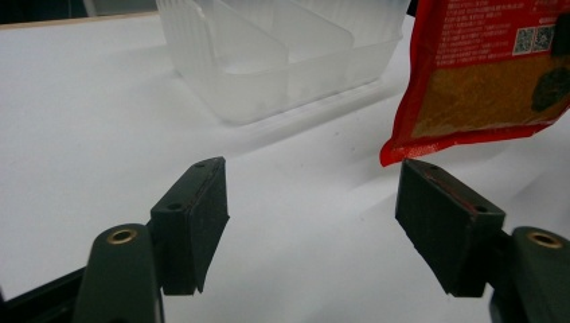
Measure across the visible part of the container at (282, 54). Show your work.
Real size ≈ 22.7 cm
Opposite edges: (174, 61), (387, 61)
Size in pixels = 387 - 174 = 213 px
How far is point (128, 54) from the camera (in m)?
0.319
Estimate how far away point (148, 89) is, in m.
0.277
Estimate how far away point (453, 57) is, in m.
0.165
